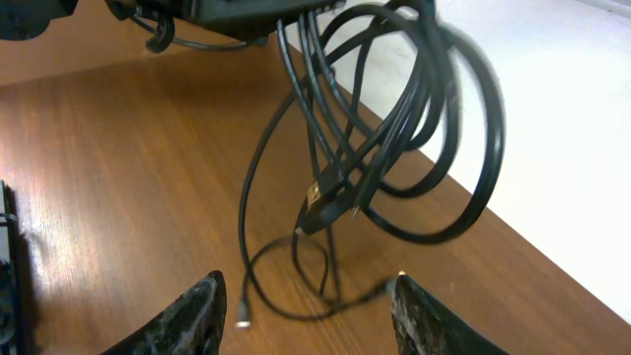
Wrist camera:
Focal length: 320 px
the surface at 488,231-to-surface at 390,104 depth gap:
163 mm
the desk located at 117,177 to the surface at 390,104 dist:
600 mm
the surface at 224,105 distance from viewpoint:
780 mm
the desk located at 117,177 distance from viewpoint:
596 mm
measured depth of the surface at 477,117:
587 mm
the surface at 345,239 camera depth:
556 mm
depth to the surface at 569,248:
531 mm
